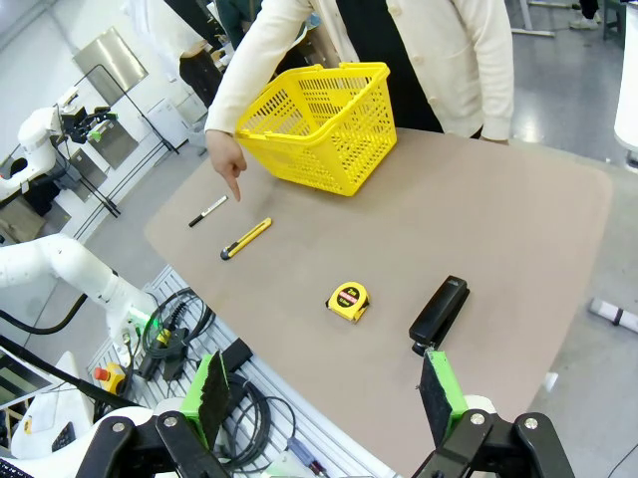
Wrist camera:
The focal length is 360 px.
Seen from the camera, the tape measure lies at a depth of 0.566 m.
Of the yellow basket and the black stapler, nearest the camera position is the black stapler.
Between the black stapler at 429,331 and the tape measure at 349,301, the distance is 0.153 m.
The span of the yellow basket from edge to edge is 0.343 m.
